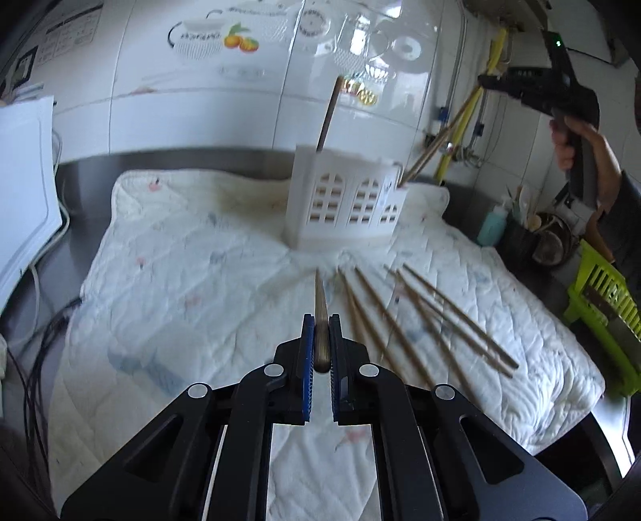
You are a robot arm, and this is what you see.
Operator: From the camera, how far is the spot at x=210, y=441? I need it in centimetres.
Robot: Around 5.2 centimetres.
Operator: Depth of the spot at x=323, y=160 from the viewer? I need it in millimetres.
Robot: Looks like 290 millimetres.
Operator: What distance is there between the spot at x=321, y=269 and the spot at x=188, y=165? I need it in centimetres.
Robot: Estimated: 29.8 centimetres.
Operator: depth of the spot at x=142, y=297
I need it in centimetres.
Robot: Its depth is about 21.0 centimetres.
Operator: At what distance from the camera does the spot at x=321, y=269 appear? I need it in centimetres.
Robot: I'd say 32.7 centimetres.
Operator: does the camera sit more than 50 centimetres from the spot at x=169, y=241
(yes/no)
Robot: no
